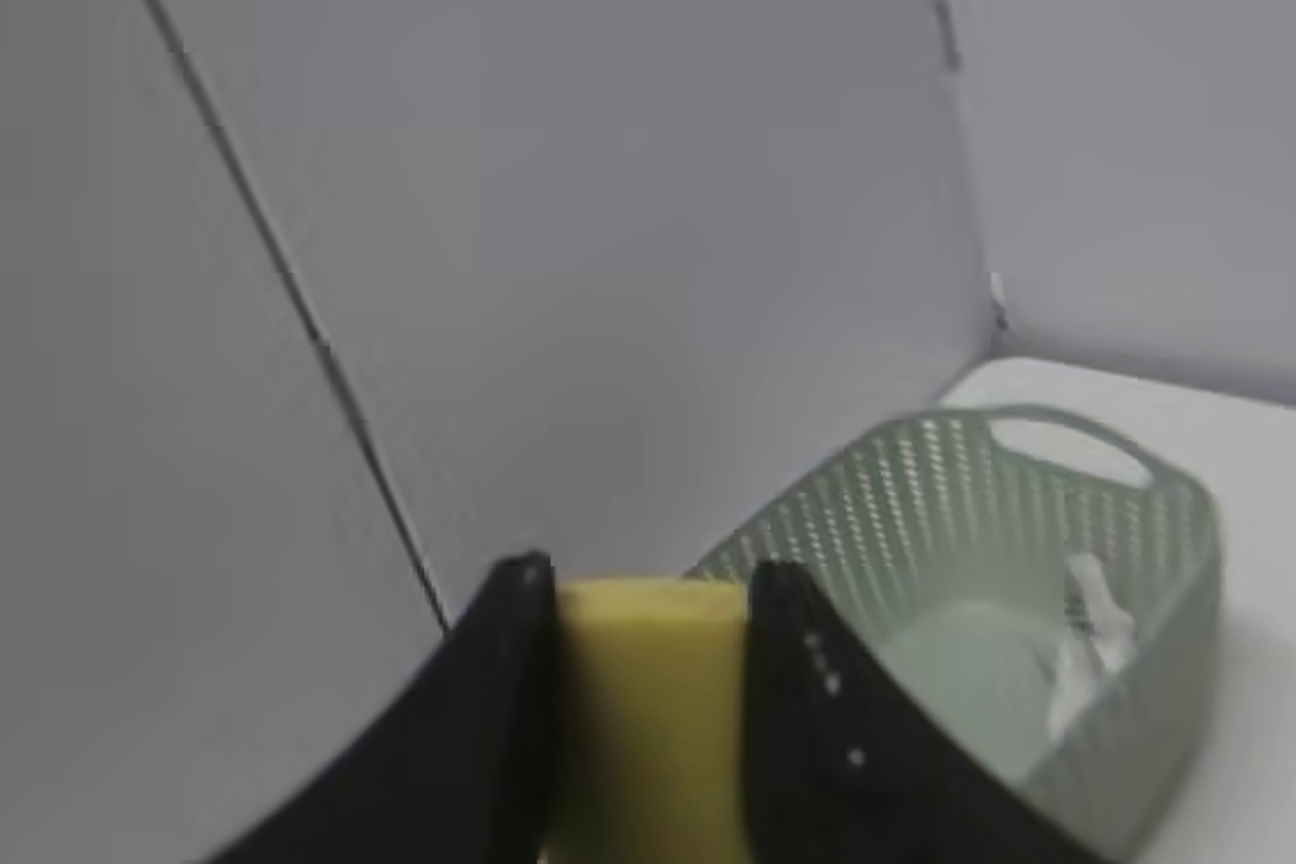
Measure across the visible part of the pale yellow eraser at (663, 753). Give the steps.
Physical span ≈ 1.6 cm
Edges: (565, 753), (739, 753)
Apparent span = 739 - 565 = 174 px
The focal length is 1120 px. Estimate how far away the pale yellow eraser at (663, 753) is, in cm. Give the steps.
Depth = focal length × physical span / apparent span = 1120 × 1.6 / 174 = 10.3 cm
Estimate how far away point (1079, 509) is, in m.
0.469
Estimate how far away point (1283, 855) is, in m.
0.371
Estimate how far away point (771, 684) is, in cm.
9.8
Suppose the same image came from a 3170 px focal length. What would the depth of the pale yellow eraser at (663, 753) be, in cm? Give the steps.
Depth = focal length × physical span / apparent span = 3170 × 1.6 / 174 = 29.1 cm
